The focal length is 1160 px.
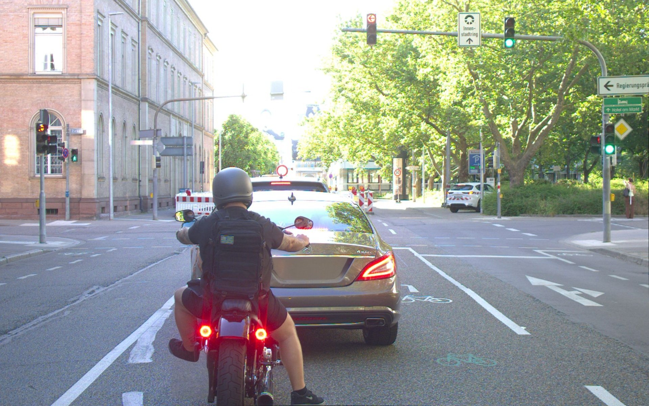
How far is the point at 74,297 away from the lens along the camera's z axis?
16.0 meters

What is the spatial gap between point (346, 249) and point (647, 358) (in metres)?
2.94

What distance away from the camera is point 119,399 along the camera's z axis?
27.2 ft

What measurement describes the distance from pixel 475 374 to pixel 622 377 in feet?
3.79

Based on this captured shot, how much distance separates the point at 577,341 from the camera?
11413 millimetres

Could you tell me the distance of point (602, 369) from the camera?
31.7 feet

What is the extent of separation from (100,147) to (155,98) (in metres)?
12.7

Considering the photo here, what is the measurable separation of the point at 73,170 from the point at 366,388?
136 ft

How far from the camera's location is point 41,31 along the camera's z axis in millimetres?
48360

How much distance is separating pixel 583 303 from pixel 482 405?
7.38 m

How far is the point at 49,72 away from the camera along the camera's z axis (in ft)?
159

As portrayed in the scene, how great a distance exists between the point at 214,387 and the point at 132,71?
165ft

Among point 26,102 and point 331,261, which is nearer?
point 331,261

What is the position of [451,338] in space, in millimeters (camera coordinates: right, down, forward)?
(1274, 1371, 11426)

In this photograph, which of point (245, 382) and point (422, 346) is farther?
point (422, 346)

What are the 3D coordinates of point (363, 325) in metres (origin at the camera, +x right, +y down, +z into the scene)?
(0.34, 1.05, 9.66)

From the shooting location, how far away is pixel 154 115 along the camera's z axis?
60.7 meters

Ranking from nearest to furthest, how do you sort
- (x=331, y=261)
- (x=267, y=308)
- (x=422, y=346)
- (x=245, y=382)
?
(x=245, y=382) → (x=267, y=308) → (x=331, y=261) → (x=422, y=346)

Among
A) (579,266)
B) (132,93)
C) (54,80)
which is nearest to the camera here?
(579,266)

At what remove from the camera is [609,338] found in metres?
11.7

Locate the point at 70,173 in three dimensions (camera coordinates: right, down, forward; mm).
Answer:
(-10579, -1066, 48607)

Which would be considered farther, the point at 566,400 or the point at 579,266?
the point at 579,266

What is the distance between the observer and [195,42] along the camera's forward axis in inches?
3138
